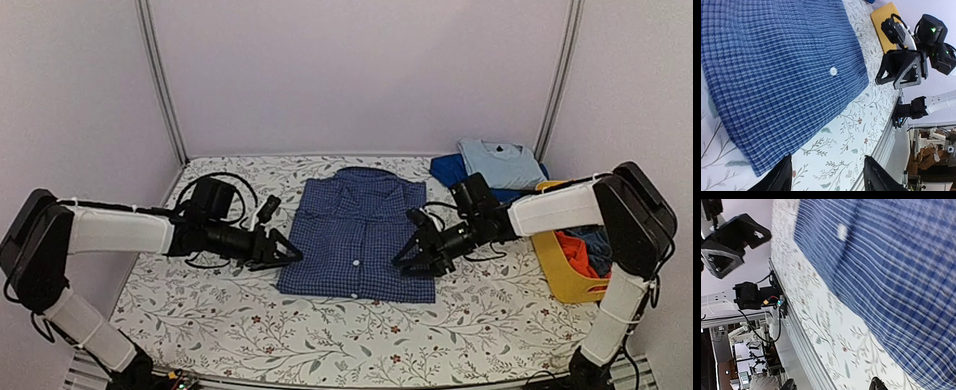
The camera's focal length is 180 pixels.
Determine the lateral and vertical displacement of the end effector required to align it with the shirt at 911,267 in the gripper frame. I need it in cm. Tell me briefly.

Approximately 4.4cm right and 6.4cm up.

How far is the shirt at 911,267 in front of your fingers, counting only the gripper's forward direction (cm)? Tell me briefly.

2.6cm in the pointing direction.

